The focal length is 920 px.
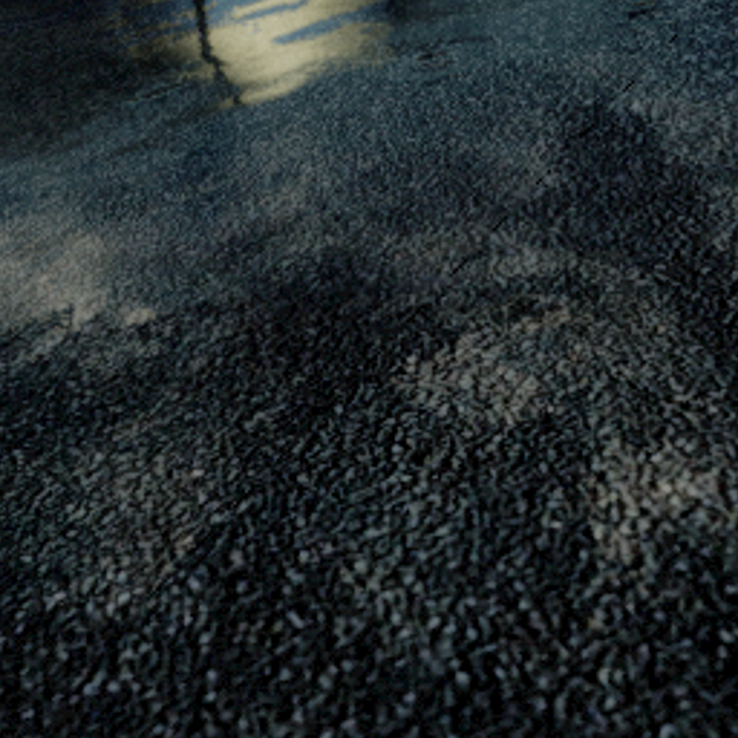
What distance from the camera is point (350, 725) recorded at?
0.67m

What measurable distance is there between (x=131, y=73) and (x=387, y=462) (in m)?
1.73

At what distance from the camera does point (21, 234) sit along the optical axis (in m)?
1.58

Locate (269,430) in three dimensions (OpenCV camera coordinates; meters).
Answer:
(-0.09, 0.06, 0.97)

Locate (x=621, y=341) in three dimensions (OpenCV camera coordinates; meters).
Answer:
(0.26, -0.03, 0.93)

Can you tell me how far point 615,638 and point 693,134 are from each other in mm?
872

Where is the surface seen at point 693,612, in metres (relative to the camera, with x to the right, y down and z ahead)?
(0.24, 0.17, 0.65)

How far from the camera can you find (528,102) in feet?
5.01

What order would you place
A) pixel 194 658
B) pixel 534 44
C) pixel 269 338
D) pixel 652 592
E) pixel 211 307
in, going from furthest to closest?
pixel 534 44 → pixel 211 307 → pixel 269 338 → pixel 194 658 → pixel 652 592

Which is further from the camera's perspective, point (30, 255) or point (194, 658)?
point (30, 255)

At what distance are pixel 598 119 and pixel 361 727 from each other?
1.04 metres

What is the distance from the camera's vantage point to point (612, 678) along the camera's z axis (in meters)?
0.63

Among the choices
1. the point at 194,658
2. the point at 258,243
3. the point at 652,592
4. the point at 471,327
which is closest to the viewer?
the point at 652,592

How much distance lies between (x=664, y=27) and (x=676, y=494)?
1.25 m

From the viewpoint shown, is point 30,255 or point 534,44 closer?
point 30,255

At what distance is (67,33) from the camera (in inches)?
112

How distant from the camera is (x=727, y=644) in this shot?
63 centimetres

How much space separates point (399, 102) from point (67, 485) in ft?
3.25

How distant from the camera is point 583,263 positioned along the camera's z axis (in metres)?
1.07

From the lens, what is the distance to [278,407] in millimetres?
995

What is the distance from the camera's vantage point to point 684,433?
80 cm

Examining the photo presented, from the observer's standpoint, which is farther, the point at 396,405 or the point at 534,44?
the point at 534,44

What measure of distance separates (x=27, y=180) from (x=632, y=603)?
1.49 m
